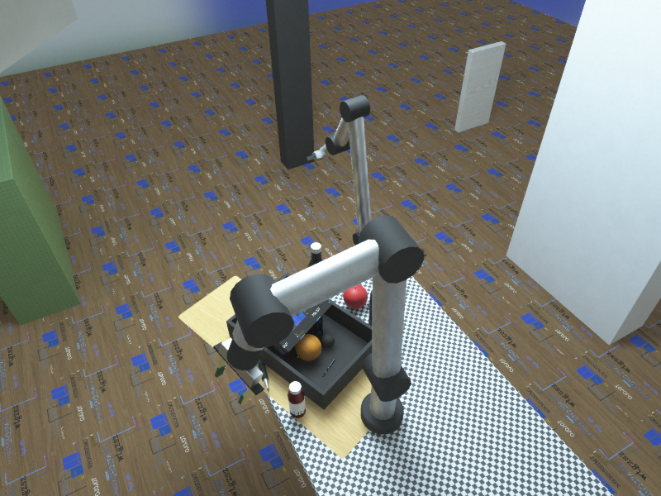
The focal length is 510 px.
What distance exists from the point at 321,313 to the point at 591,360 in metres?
1.555

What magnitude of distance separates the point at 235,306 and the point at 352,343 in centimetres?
72.8

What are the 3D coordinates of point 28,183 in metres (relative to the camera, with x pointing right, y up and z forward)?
(-1.451, 0.308, 2.449)

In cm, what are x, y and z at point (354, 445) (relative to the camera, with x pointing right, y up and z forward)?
(6.0, -50.4, 130.3)

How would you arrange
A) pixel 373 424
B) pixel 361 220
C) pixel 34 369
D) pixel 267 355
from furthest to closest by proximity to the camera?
1. pixel 34 369
2. pixel 361 220
3. pixel 267 355
4. pixel 373 424

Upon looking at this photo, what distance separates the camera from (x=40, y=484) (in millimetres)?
1979

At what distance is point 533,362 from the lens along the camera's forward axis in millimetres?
2353

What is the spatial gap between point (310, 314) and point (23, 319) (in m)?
1.826

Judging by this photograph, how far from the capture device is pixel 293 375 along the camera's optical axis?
1.385 metres

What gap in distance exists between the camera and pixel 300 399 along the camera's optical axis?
130.3cm

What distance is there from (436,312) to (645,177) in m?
1.057

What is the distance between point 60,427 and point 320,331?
135.9 cm

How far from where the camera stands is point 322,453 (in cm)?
128.9

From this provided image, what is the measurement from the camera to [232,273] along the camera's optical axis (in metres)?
2.791

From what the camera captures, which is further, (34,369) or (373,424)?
(34,369)

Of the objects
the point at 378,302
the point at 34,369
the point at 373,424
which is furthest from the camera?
the point at 34,369

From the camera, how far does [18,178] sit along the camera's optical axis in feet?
7.323

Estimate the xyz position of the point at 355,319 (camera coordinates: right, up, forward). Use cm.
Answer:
(7.4, -21.1, 150.4)

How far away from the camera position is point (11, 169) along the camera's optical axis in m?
2.144

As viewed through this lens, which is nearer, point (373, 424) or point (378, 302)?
point (378, 302)

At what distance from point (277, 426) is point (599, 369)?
147.1cm

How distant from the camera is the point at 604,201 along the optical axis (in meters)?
2.164
